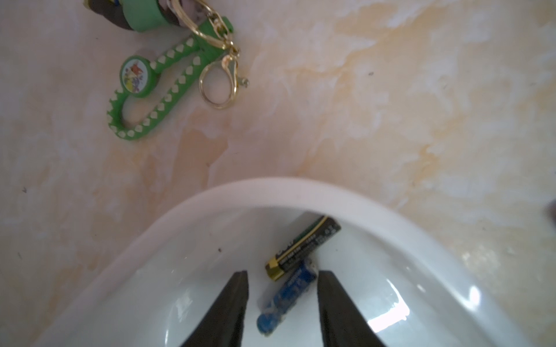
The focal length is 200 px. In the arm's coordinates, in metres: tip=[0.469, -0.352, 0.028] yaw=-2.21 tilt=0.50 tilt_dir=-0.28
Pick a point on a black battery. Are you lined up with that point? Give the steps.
Black battery: pixel (304, 249)
Going straight down, the gripper lands at: (282, 275)
Offset right in the picture ≈ 0.010 m
Offset up in the picture ≈ 0.013 m
Picture right, in the arm's axes = (cos(yaw), sin(yaw)) = (cos(-2.21), sin(-2.21)) = (-0.597, -0.803)
Picture up, in the arm's axes = (-sin(yaw), cos(yaw)) = (0.803, -0.597)
Move = offset right · picture right + offset up · picture up = 0.010 · (-0.597, -0.803) + 0.013 · (0.803, -0.597) = (0.004, -0.016) m
New position = tip + move = (0.469, -0.352) + (0.004, -0.016) = (0.473, -0.368) m
Length of the move = √(0.004² + (-0.016)²) = 0.016 m
Lined up (within 0.02 m)? 0.016 < 0.02, so yes
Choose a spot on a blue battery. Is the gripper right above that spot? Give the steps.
Blue battery: pixel (286, 297)
Going straight down, the gripper lands at: (282, 275)
Offset right in the picture ≈ 0.001 m
Offset up in the picture ≈ -0.012 m
Picture right, in the arm's axes = (cos(yaw), sin(yaw)) = (cos(-2.21), sin(-2.21)) = (-0.597, -0.803)
Picture up, in the arm's axes = (-sin(yaw), cos(yaw)) = (0.803, -0.597)
Move = offset right · picture right + offset up · picture up = 0.001 · (-0.597, -0.803) + (-0.012) · (0.803, -0.597) = (-0.010, 0.006) m
New position = tip + move = (0.469, -0.352) + (-0.010, 0.006) = (0.459, -0.346) m
Length of the move = √((-0.010)² + 0.006²) = 0.012 m
Lined up (within 0.02 m)? 0.012 < 0.02, so yes
